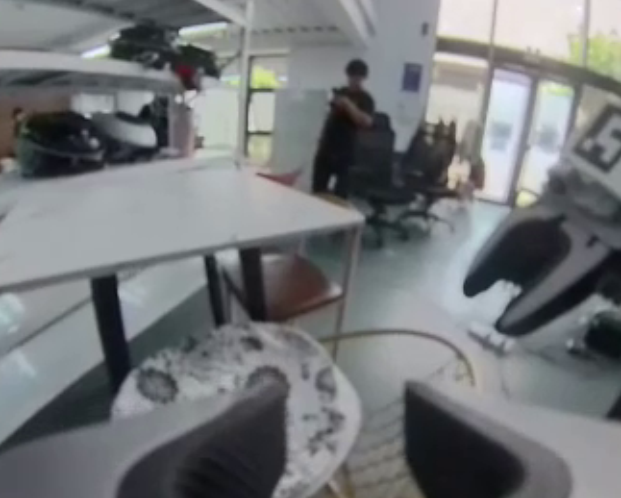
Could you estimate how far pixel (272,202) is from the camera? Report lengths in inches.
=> 26.0 inches
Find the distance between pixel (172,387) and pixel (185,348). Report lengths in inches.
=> 3.6 inches
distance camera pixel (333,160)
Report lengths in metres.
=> 2.414 metres
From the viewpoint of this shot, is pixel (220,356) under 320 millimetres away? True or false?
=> False
